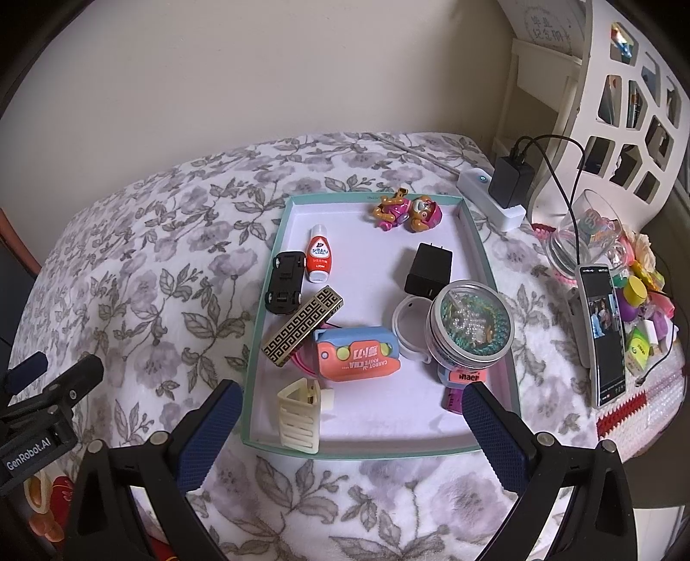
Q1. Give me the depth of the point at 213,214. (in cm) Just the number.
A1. 36.7

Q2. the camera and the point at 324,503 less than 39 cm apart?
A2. yes

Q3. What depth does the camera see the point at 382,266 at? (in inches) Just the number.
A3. 11.5

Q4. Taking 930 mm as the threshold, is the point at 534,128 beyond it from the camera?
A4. no

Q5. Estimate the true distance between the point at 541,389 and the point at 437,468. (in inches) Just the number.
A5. 5.3

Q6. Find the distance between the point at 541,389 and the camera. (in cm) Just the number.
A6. 21.1

